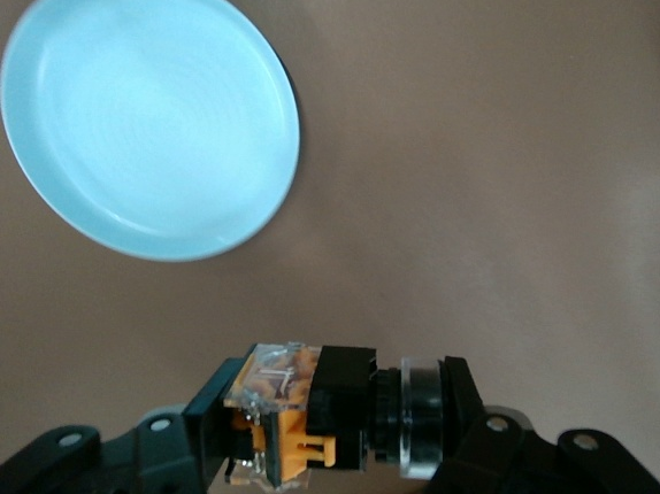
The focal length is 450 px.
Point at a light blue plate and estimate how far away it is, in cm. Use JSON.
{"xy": [152, 120], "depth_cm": 29.9}
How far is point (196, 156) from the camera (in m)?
0.310
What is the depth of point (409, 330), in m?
0.377
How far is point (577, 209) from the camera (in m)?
0.350
